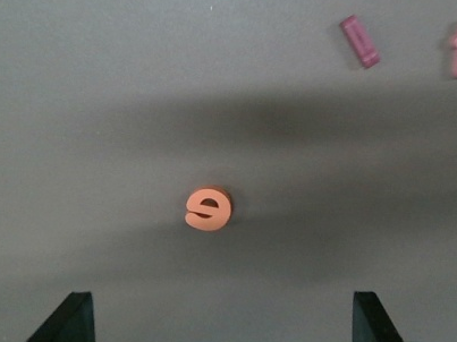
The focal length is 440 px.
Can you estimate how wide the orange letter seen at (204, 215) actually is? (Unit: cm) 2.5 cm
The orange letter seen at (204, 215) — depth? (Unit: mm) 253 mm
